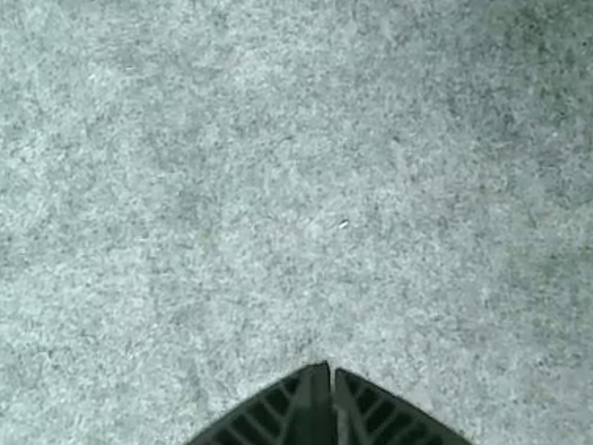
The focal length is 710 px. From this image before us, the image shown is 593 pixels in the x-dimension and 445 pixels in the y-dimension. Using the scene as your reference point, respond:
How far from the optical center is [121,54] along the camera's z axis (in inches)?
10.23

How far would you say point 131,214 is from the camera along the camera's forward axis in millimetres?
263

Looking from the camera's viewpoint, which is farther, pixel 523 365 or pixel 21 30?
pixel 21 30

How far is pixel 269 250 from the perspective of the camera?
0.26 meters

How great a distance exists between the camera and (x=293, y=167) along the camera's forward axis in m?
0.25

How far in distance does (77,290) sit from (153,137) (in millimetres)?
63

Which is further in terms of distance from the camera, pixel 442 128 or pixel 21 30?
pixel 21 30

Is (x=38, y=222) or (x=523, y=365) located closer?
(x=523, y=365)

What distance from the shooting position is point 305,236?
0.25m

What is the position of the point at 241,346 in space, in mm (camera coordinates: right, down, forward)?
(-20, 45, 260)

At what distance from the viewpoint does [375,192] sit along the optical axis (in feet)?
0.81

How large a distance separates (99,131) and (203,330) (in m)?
0.08

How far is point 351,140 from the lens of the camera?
0.25 metres

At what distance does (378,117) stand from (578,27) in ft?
0.24

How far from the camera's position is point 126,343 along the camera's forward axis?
0.27m

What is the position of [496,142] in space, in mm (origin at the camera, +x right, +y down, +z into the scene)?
(68, -28, 238)

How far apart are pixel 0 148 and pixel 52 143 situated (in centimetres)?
2.0

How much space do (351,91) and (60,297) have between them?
0.13 metres

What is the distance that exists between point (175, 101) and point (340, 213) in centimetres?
7.0

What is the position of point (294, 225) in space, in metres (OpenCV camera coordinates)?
(-0.001, 0.001, 0.253)

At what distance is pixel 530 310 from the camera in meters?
0.24
